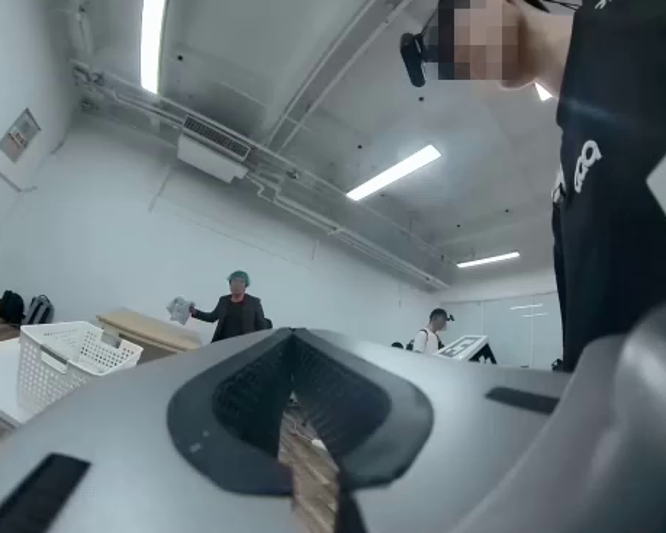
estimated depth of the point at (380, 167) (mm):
3133
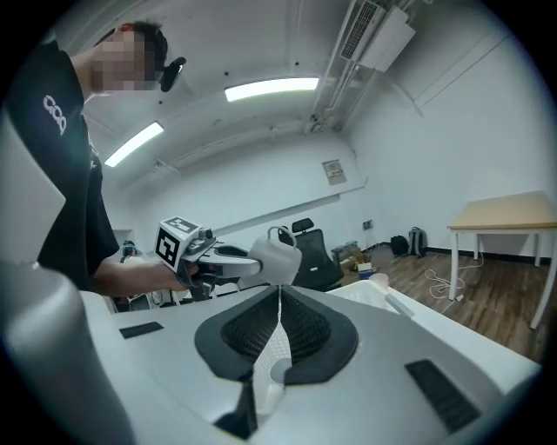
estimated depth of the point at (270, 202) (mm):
2602
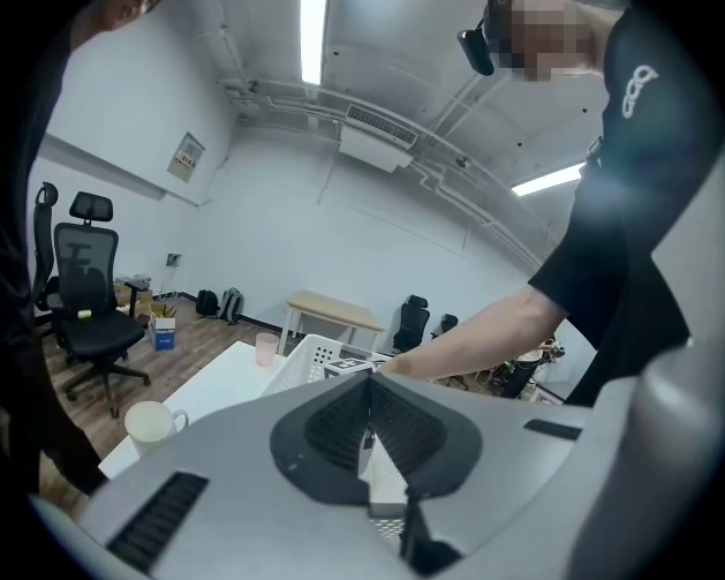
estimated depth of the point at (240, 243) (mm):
2189
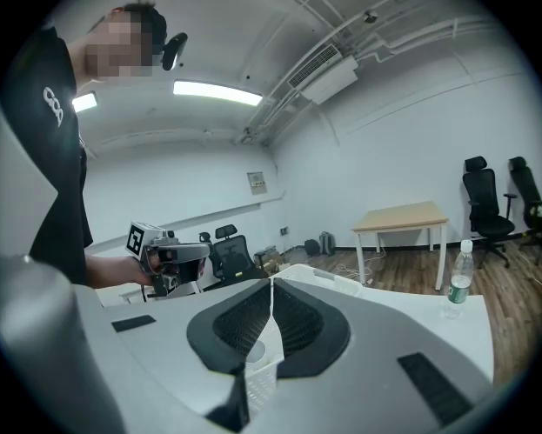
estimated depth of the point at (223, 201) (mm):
2605
